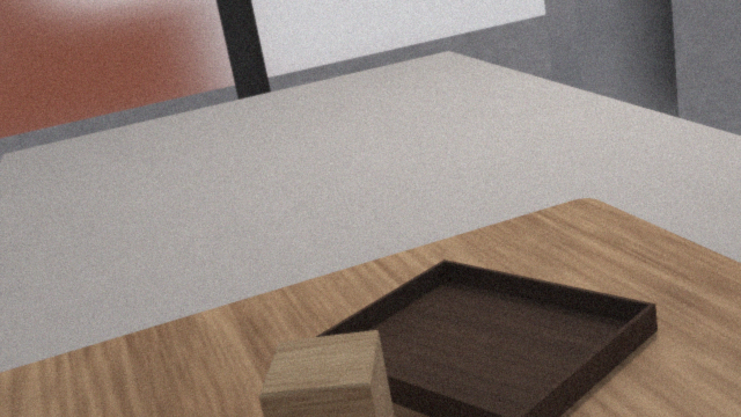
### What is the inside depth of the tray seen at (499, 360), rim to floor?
0.013 metres

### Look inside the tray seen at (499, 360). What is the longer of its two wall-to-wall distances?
0.134 metres

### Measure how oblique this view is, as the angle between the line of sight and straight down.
71 deg

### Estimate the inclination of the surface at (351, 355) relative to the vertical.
90 deg

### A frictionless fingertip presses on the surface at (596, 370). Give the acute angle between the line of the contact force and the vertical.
90 deg

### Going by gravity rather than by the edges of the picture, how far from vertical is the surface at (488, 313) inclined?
90 deg

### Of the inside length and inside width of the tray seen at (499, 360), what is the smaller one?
0.112 metres

